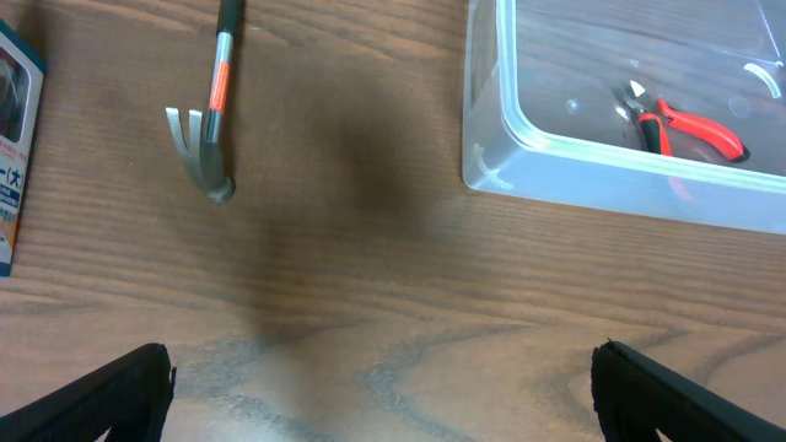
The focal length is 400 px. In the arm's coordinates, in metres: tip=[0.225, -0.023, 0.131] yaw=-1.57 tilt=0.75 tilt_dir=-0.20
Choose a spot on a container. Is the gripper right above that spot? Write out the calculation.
Container: at (555, 149)
Spot straight below the gripper: (348, 346)
Gap right in the picture ≈ 0.082 m
Gap up in the picture ≈ 0.086 m
Picture right, in the arm's axes = (cos(yaw), sin(yaw)) = (cos(-1.57), sin(-1.57)) = (0.001, -1.000)
Picture up, in the arm's axes = (-sin(yaw), cos(yaw)) = (1.000, 0.001)
Move = gap right × picture right + gap up × picture up = 0.082 × (0.001, -1.000) + 0.086 × (1.000, 0.001) = (0.086, -0.082) m
New position = tip + move = (0.225, -0.023) + (0.086, -0.082) = (0.311, -0.105) m
Distance to move = √(0.086² + (-0.082)²) = 0.119 m
Lined up (within 0.02 m)? 0.119 ≥ 0.02, so no
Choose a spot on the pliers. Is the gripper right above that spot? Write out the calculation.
Pliers: at (645, 108)
Spot straight below the gripper: (348, 346)
Gap right in the picture ≈ 0.227 m
Gap up in the picture ≈ 0.181 m
Picture right, in the arm's axes = (cos(yaw), sin(yaw)) = (cos(-1.57), sin(-1.57)) = (0.001, -1.000)
Picture up, in the arm's axes = (-sin(yaw), cos(yaw)) = (1.000, 0.001)
Move = gap right × picture right + gap up × picture up = 0.227 × (0.001, -1.000) + 0.181 × (1.000, 0.001) = (0.181, -0.227) m
New position = tip + move = (0.225, -0.023) + (0.181, -0.227) = (0.406, -0.250) m
Distance to move = √(0.181² + (-0.227)²) = 0.290 m
Lined up (within 0.02 m)? 0.290 ≥ 0.02, so no
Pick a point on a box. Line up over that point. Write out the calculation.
Box: at (22, 68)
Spot straight below the gripper: (348, 346)
Gap right in the picture ≈ -0.192 m
Gap up in the picture ≈ 0.150 m
Picture right, in the arm's axes = (cos(yaw), sin(yaw)) = (cos(-1.57), sin(-1.57)) = (0.001, -1.000)
Picture up, in the arm's axes = (-sin(yaw), cos(yaw)) = (1.000, 0.001)
Move = gap right × picture right + gap up × picture up = -0.192 × (0.001, -1.000) + 0.150 × (1.000, 0.001) = (0.150, 0.192) m
New position = tip + move = (0.225, -0.023) + (0.150, 0.192) = (0.375, 0.169) m
Distance to move = √(0.150² + 0.192²) = 0.244 m
Lined up to begin with (within 0.02 m)? 0.244 ≥ 0.02, so no
